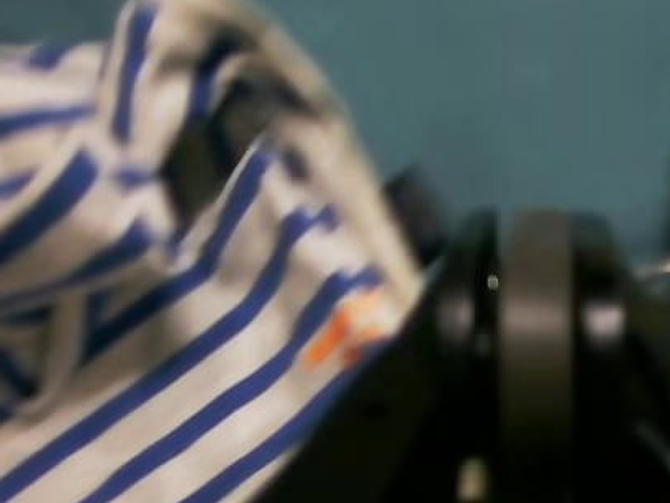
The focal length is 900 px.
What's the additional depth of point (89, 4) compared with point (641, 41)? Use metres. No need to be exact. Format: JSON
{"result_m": 0.06}

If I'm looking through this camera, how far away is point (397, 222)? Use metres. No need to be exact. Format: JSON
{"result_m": 0.22}

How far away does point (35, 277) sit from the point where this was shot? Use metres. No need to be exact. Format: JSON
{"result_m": 0.23}

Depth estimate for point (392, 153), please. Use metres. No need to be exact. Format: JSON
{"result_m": 0.24}

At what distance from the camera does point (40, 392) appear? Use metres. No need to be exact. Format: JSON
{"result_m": 0.25}

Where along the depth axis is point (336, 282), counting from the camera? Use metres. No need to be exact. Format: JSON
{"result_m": 0.21}

